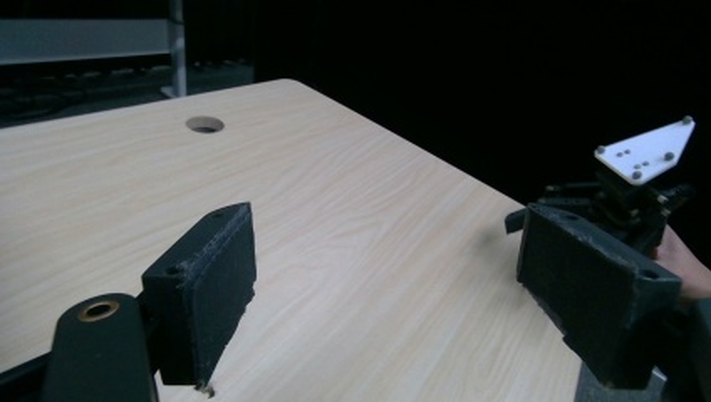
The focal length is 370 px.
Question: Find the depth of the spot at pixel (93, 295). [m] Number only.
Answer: 0.275

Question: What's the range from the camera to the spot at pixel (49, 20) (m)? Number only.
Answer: 1.342

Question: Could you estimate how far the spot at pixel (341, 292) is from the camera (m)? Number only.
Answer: 0.333

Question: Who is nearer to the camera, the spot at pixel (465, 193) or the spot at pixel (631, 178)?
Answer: spot at pixel (631, 178)

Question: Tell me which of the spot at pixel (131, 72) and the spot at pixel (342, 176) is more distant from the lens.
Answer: spot at pixel (131, 72)

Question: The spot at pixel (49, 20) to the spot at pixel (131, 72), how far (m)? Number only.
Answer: 0.676

